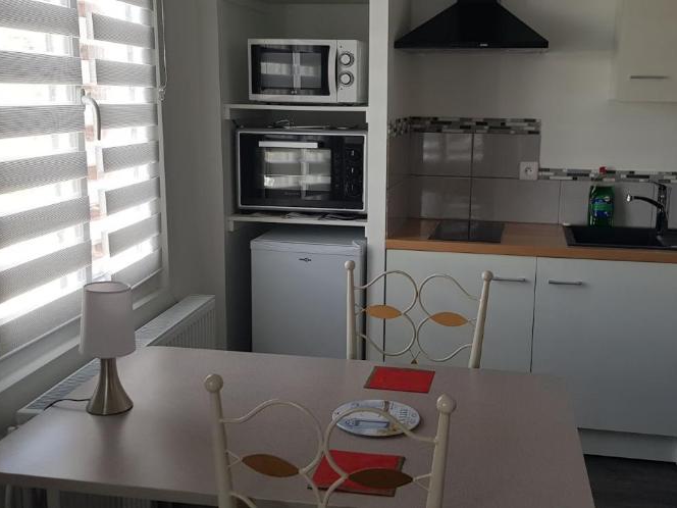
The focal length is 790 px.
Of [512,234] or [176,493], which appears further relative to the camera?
[512,234]

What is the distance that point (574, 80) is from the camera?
3.56 meters

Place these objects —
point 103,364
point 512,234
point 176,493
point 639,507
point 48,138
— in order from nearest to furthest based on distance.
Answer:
point 176,493 → point 103,364 → point 48,138 → point 639,507 → point 512,234

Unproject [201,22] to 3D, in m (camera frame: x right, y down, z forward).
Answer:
(-0.55, -0.92, 3.21)

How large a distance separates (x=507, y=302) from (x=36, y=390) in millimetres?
1816

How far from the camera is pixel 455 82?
3704mm

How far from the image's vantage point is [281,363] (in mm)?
2278

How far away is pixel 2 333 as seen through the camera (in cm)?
212

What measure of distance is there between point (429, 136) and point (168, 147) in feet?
4.34

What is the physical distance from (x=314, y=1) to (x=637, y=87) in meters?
1.49

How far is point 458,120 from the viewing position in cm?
373

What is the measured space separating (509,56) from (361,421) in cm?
231

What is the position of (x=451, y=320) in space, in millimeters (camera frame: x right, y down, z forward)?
(352, 209, 2460)

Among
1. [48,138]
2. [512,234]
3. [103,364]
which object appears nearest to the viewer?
[103,364]

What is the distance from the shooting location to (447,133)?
376 centimetres

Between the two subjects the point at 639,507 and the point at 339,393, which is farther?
the point at 639,507

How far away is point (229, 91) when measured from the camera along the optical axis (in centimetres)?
336

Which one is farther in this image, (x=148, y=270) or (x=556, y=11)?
(x=556, y=11)

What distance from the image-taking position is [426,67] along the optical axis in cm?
374

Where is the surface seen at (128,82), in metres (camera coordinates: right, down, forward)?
(-0.71, -0.58, 2.73)

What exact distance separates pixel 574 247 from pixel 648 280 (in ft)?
1.04

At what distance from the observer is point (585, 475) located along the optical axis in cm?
163

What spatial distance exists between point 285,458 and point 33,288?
3.10ft
